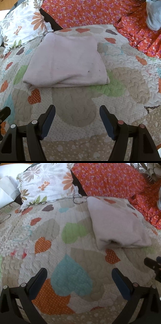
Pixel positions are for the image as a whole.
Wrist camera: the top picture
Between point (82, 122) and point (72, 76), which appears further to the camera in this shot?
point (72, 76)

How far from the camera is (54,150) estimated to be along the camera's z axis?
10.2 cm

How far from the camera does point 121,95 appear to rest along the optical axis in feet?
0.540

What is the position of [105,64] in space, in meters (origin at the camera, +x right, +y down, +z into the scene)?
(0.076, -0.050, 0.237)

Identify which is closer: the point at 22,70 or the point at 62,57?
the point at 62,57

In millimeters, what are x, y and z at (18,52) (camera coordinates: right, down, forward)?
(-381, -185, 368)

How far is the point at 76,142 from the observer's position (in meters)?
0.112

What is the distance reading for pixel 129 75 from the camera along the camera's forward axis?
200mm

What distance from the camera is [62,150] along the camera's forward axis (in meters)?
0.103

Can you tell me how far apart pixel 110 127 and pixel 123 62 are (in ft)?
0.763

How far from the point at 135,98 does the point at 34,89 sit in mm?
256

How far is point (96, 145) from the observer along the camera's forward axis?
106 millimetres

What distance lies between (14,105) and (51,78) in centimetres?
13.8

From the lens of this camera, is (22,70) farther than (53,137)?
Yes

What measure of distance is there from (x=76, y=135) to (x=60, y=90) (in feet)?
0.345

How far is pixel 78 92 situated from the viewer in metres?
0.176

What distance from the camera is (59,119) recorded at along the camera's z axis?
140 millimetres
